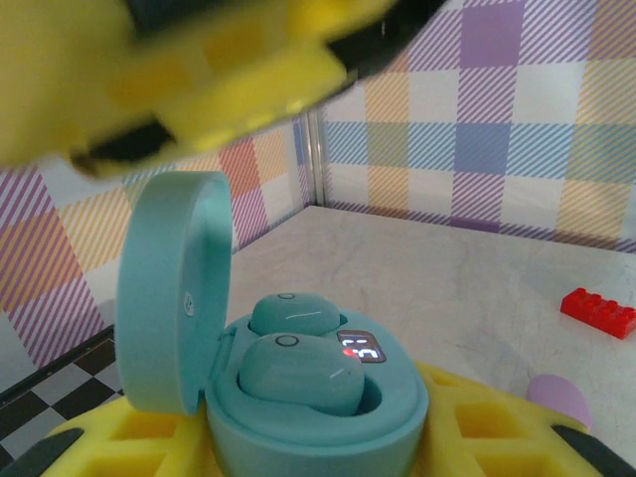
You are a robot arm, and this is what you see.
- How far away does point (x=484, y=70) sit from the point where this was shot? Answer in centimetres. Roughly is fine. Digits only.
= 63
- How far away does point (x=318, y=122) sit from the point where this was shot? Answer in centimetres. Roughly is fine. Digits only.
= 82
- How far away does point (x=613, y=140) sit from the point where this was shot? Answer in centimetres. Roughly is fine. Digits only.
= 57
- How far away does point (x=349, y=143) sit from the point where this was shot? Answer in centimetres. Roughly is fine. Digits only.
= 82
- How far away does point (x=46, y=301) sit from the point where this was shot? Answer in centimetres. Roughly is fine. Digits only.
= 45
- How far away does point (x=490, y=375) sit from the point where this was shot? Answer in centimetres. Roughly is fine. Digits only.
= 38
